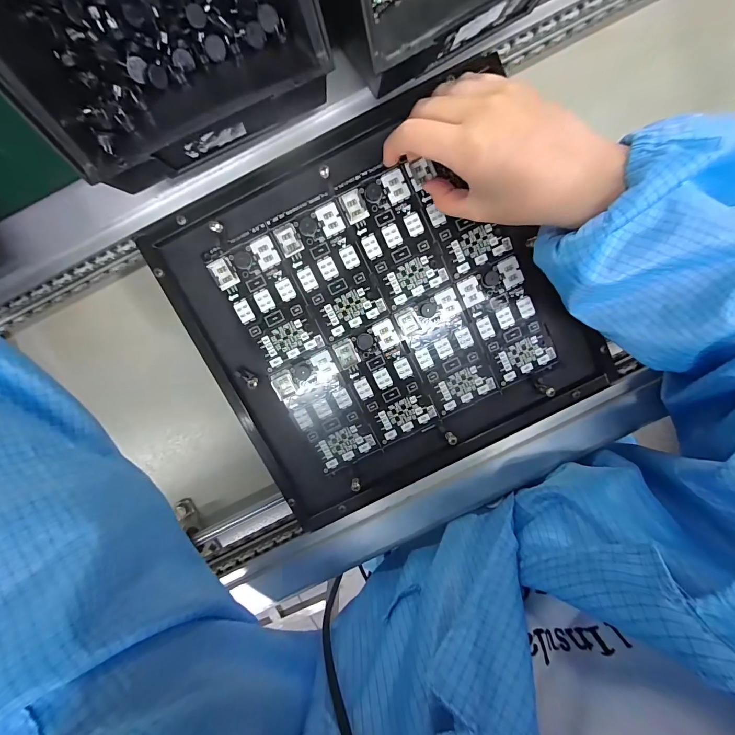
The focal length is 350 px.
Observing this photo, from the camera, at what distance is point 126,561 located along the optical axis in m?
0.20

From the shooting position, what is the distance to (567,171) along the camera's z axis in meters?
0.19

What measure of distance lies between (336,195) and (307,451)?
0.685ft

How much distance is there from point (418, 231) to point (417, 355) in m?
0.10

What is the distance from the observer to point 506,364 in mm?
293

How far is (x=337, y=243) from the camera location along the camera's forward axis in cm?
27.0

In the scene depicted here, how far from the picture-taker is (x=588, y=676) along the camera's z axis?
0.18 metres

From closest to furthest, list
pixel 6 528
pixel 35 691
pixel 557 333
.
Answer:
pixel 35 691 → pixel 6 528 → pixel 557 333

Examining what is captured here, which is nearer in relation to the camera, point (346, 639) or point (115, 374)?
point (346, 639)

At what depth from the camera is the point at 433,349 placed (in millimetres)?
288

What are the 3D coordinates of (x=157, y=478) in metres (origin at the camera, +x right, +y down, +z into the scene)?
(-0.243, 0.128, 0.399)

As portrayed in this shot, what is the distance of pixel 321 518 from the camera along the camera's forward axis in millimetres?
298

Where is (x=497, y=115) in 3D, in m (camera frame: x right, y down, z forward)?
(0.070, -0.136, 0.186)

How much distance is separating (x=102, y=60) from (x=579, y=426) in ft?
1.40

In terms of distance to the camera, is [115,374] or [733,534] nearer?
[733,534]

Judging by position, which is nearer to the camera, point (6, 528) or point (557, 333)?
point (6, 528)

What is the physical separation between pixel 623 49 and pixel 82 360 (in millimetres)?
658

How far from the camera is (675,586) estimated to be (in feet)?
0.48

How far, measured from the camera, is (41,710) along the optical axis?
142 millimetres

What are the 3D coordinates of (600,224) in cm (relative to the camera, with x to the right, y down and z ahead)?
(12.6, -7.7, 18.6)

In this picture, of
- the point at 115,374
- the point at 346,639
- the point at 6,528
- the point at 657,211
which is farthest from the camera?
the point at 115,374

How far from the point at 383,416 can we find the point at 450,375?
0.220 feet

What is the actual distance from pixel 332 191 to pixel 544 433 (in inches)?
10.44
